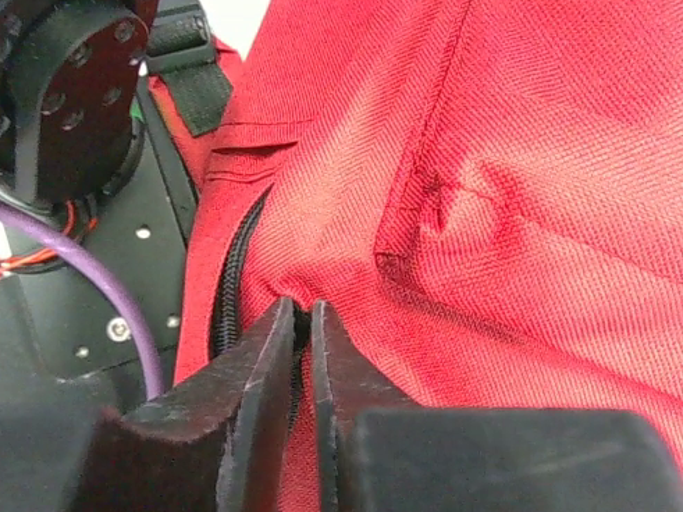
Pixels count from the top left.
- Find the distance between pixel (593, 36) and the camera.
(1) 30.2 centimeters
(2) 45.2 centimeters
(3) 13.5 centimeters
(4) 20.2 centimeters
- (3) 13.5 centimeters
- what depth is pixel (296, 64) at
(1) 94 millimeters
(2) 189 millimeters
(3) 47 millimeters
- (2) 189 millimeters
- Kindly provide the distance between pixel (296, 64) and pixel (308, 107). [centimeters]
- 2.0 centimeters.
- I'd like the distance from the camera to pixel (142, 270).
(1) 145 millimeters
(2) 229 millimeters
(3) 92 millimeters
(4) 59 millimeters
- (2) 229 millimeters
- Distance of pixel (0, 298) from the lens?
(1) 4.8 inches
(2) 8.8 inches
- (2) 8.8 inches
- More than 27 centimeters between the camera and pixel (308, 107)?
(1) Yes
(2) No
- (2) No
